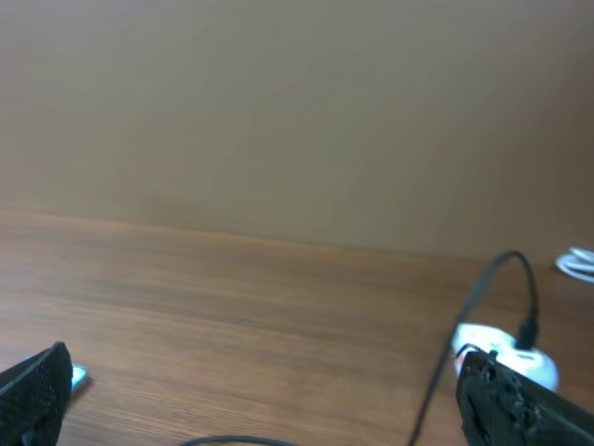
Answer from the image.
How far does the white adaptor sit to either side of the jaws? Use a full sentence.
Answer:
Laterally, the white adaptor lies away from the gripper tips by 8 inches to the right.
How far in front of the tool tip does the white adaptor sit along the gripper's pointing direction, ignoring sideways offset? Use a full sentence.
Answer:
Depth-wise, along the approach, the white adaptor lies in front of the fingers by 7 inches.
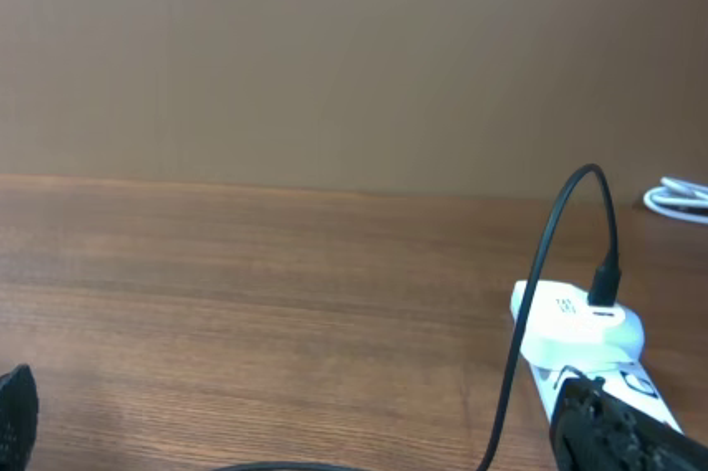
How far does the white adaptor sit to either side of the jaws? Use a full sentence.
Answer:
Laterally, the white adaptor lies away from the gripper tips by 7 inches to the right.
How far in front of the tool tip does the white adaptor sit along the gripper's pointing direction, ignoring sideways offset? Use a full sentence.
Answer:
Depth-wise, along the approach, the white adaptor lies in front of the fingers by 7 inches.
